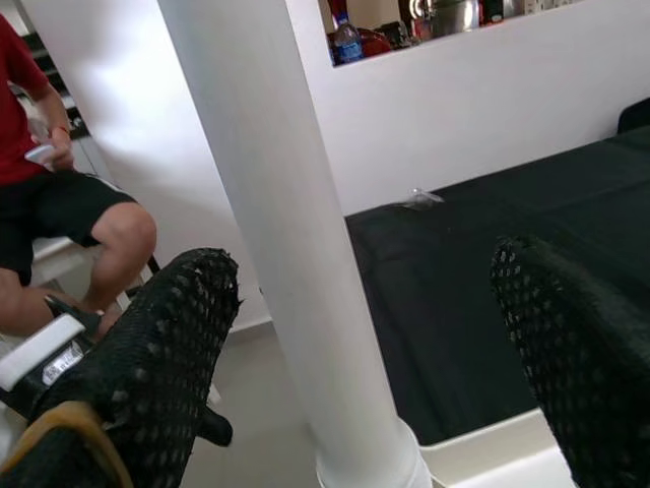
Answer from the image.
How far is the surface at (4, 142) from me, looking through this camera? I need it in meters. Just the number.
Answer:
0.91
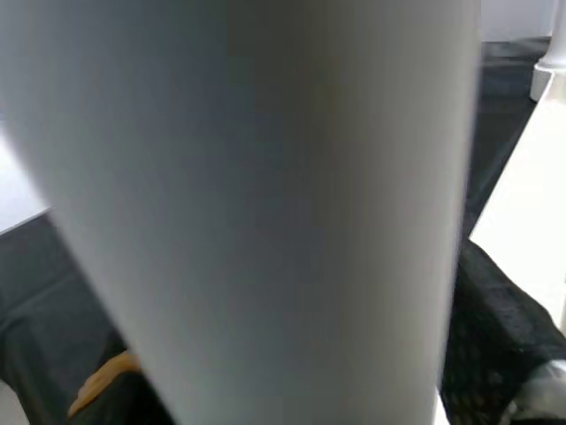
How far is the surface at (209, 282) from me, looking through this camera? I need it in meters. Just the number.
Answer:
0.06
